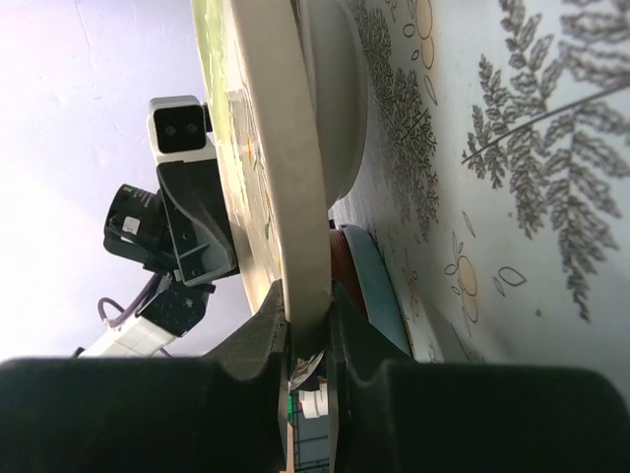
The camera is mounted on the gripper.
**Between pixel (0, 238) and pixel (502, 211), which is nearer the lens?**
pixel (502, 211)

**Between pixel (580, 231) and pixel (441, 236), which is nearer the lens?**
pixel (580, 231)

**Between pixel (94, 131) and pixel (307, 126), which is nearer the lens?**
pixel (307, 126)

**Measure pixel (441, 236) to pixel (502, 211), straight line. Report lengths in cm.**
3.8

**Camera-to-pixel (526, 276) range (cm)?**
6.4

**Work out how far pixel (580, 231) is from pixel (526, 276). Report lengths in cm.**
1.7

